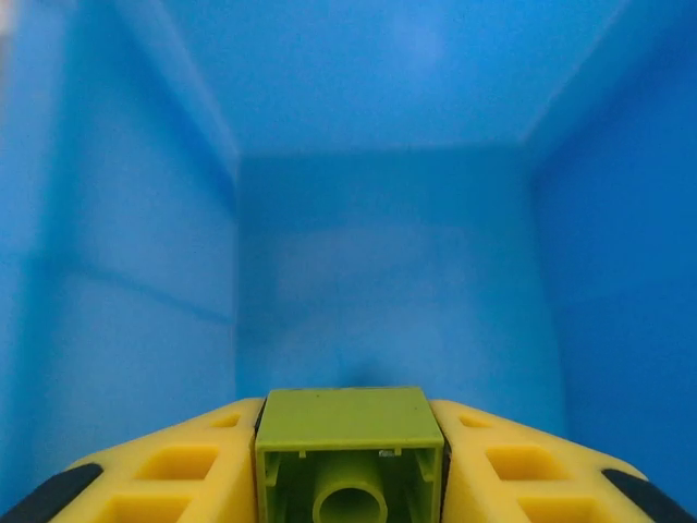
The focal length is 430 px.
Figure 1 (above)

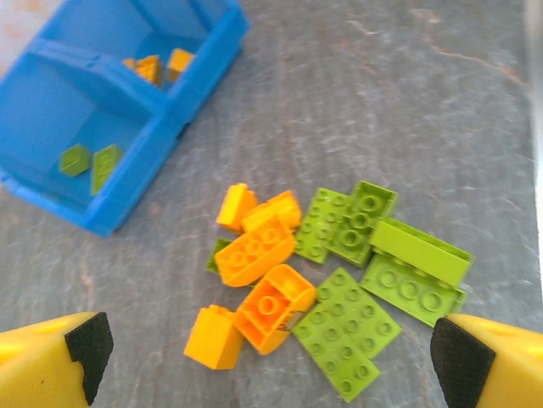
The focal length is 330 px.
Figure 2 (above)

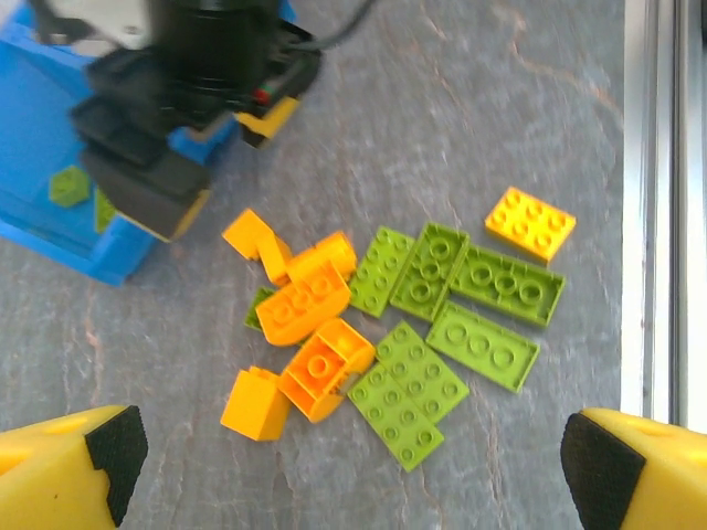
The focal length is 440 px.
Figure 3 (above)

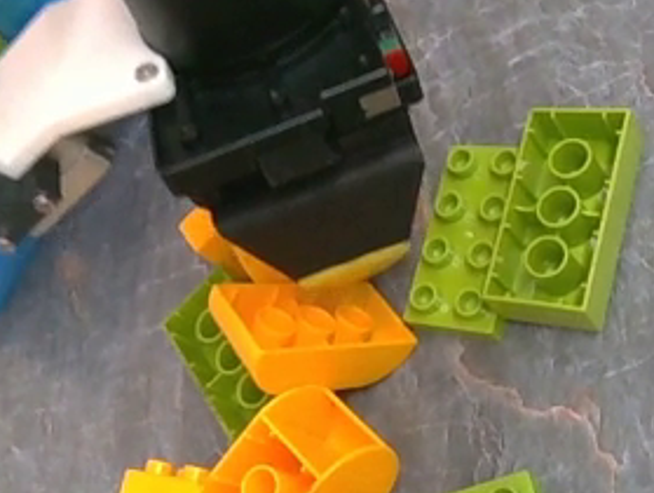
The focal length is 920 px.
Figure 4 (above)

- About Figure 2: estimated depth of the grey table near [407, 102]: 31.2cm
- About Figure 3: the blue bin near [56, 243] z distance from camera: 35.5cm
